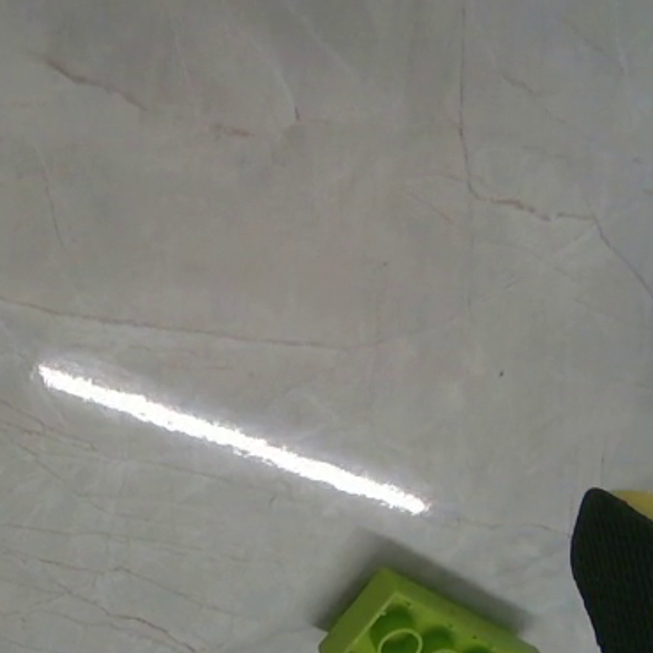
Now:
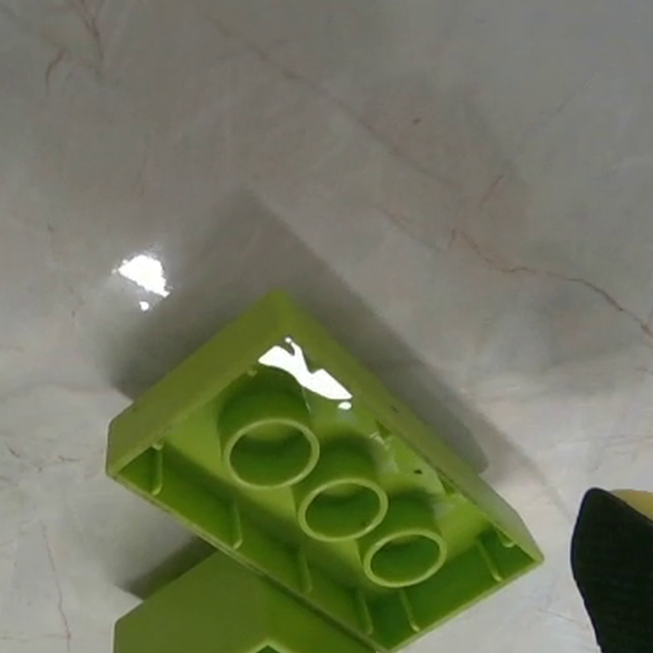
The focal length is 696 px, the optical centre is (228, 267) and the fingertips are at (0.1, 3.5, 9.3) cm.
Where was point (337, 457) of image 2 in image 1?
[433, 641]
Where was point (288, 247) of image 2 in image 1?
[384, 543]
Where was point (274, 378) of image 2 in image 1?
[392, 609]
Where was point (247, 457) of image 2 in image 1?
[388, 651]
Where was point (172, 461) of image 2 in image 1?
out of view
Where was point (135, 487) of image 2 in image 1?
out of view
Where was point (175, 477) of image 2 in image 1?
out of view
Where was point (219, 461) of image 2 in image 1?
out of view
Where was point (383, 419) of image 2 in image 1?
[448, 619]
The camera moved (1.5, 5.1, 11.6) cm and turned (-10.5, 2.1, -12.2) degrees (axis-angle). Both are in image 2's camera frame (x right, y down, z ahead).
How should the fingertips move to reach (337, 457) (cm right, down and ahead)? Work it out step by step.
In image 1: (433, 641)
Lens distortion: too large to triangulate
Estimated depth ≈ 9.6 cm
Right of the camera = (x − centre x) × depth / focal length = (337 − 228) × 9.6 / 696 = 1.5 cm
Down from the camera = (y − centre y) × depth / focal length = (457 − 267) × 9.6 / 696 = 2.6 cm
From the fingertips = (right, down, depth) − fingertips = (1.5, 2.6, 9.6) − (0.1, 3.5, 9.3) = (1.4, -0.9, 0.3) cm
Would the fingertips close on that exact spot? maybe
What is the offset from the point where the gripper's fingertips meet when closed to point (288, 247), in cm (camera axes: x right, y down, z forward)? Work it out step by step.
In image 1: (384, 543)
Lens distortion: small
With the camera's turn undone = (384, 543) rotated by (10.5, -2.1, 12.2) degrees = (305, 426)
Shift in y = 426 − 247 = 179 px
Pixels from centre = 426 − 267 = 159 px
Depth = (focal length × move down − pixels from centre × move ahead) / shift = (696 × 5.1 − 159 × 11.6) / 179 = (3549.6 − 1844.4) / 179 = 1705.2 / 179 = 9.5 cm
Right of the camera = (x − centre x) × depth / focal length = (288 − 228) × 9.5 / 696 = 0.8 cm
Down from the camera = (y − centre y) × depth / focal length = (247 − 267) × 9.5 / 696 = -0.3 cm
From the fingertips = (right, down, depth) − fingertips = (0.8, -0.3, 9.5) − (0.1, 3.5, 9.3) = (0.7, -3.8, 0.2) cm
Would the fingertips close on that exact spot? no
